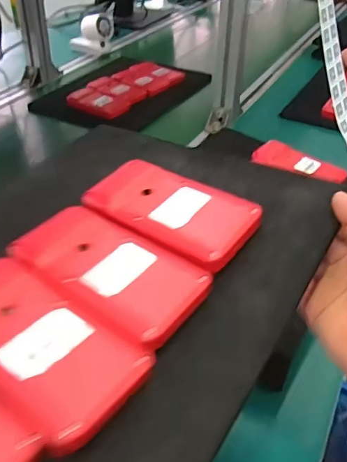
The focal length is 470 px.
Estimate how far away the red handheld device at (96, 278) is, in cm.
29.6
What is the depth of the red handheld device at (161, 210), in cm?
33.6
